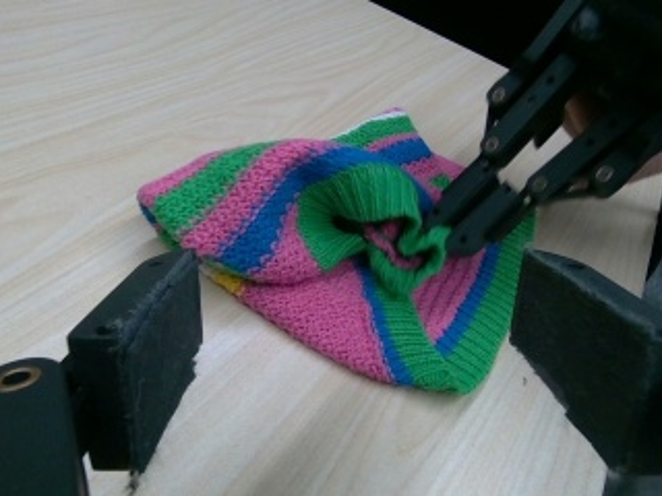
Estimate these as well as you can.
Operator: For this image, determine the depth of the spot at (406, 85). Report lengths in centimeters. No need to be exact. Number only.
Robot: 36
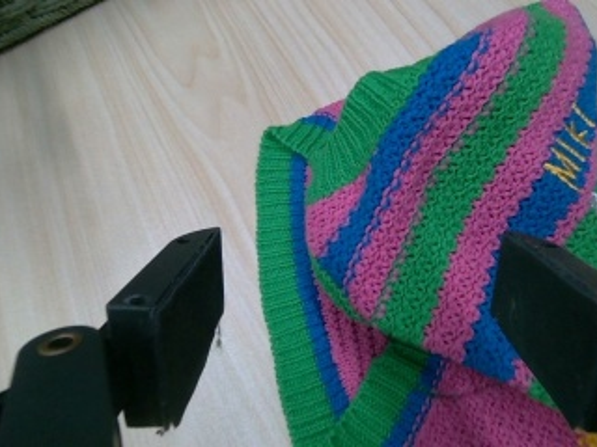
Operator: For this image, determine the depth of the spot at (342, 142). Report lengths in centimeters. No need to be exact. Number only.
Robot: 15
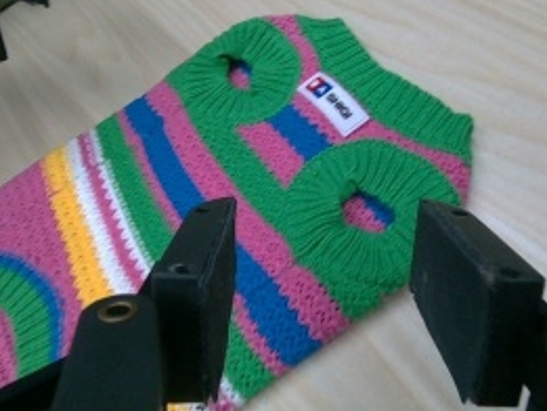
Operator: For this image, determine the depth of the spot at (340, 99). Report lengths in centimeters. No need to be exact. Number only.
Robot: 20
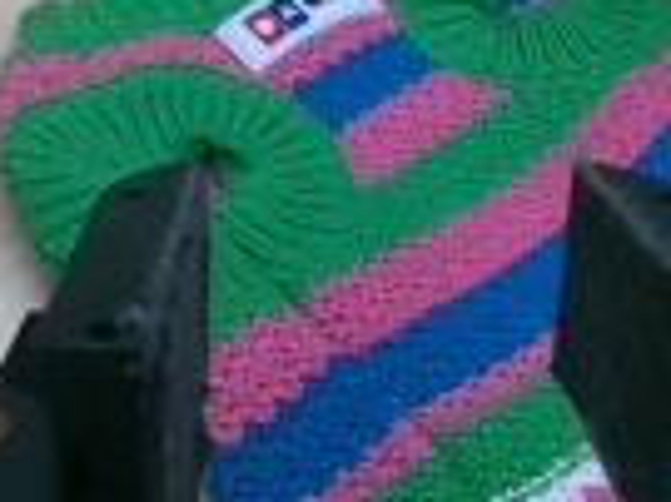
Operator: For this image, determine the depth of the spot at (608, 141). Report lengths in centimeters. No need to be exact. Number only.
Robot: 22
